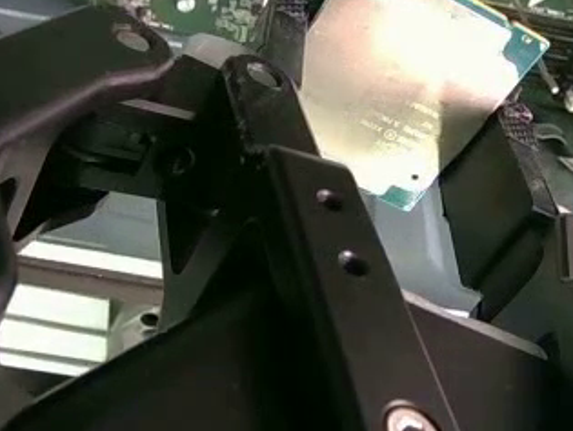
Input: Between the point at [564, 382] and the point at [28, 102], how far is it in cm?
Output: 7.3 centimetres
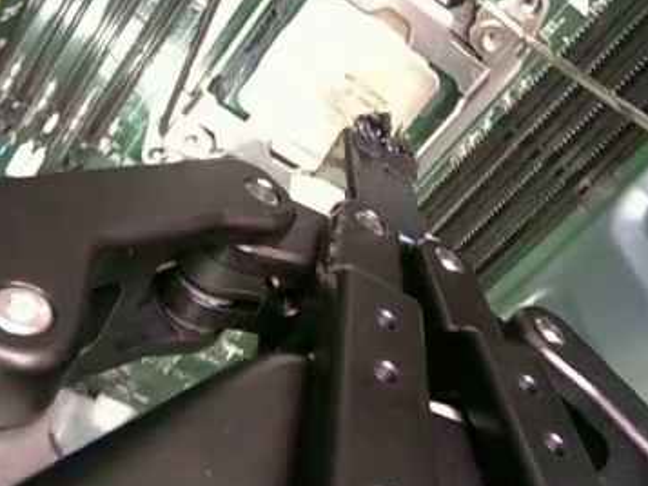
Input: Between the point at [454, 113] and the point at [452, 271], how far is it in cm?
Output: 8.4 centimetres
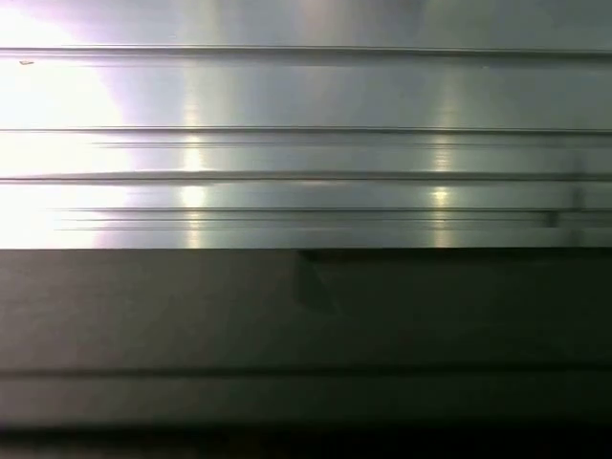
Input: Between the point at [62, 17] and the point at [189, 109], how far is it in cm?
Output: 7.3 centimetres
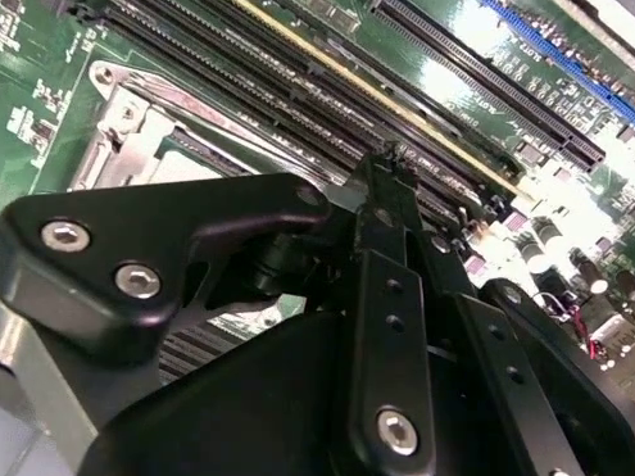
Input: Between the point at [371, 66] and the point at [249, 53], how far is it in cm?
Output: 3.8 centimetres
